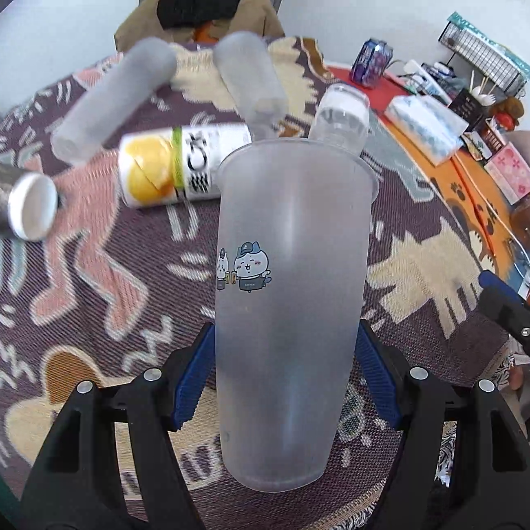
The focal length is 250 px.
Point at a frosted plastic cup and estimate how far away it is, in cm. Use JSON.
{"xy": [294, 219], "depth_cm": 9.8}
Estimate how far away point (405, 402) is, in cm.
6.5
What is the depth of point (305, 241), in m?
0.098
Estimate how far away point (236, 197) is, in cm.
10.7
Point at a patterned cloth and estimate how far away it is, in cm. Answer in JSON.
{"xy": [97, 302], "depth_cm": 15.5}
